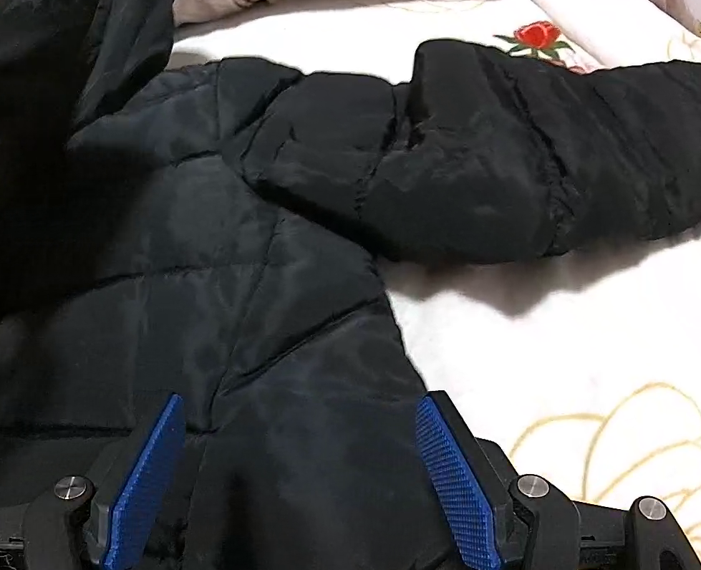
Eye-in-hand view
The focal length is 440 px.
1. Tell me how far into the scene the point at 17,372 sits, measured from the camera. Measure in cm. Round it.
18 centimetres
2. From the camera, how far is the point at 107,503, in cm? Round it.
6 centimetres
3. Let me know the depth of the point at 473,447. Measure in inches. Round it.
4 inches
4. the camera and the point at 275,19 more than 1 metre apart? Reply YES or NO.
NO
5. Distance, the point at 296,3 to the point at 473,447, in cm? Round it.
52 centimetres
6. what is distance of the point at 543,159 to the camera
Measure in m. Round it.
0.19 metres
